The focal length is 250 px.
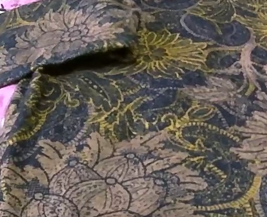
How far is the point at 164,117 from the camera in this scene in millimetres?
184

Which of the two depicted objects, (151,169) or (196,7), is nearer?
(151,169)

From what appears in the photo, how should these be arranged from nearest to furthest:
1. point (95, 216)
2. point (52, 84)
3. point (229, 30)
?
point (95, 216) < point (52, 84) < point (229, 30)

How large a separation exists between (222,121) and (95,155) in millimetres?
97

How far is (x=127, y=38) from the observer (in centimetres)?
20.6

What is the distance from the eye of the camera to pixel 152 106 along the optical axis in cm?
19.1

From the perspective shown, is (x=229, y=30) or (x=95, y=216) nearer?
(x=95, y=216)

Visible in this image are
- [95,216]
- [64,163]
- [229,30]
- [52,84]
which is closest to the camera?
[95,216]

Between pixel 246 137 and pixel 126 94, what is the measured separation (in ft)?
0.320

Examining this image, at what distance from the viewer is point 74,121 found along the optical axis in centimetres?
18.3

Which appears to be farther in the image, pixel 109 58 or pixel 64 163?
pixel 109 58

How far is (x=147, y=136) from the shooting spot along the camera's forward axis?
0.568ft

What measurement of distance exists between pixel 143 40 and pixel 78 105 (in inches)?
4.12

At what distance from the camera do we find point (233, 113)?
18.8 cm

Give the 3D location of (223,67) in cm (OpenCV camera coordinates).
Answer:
(8.3, -4.3, 22.6)

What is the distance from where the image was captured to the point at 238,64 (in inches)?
9.04

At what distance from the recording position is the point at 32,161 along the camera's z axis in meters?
0.158

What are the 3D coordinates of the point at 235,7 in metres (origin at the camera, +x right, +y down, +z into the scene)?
(0.122, -0.136, 0.283)

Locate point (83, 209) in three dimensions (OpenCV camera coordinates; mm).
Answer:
(-30, 59, 138)

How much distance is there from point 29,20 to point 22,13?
21 mm

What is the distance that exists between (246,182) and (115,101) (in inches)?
4.41

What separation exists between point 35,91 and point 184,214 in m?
0.144

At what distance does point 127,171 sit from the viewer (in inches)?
6.11
